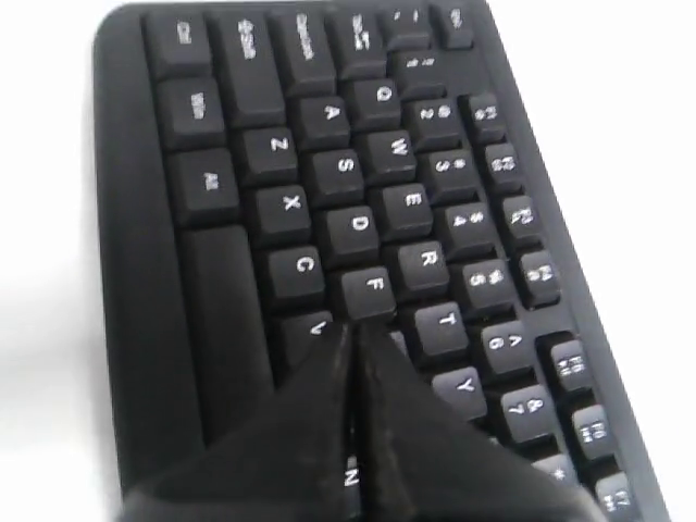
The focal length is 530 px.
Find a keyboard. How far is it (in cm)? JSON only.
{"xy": [312, 163], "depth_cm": 16.1}
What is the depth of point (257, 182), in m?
0.157
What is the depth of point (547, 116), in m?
0.224
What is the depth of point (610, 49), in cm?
24.7
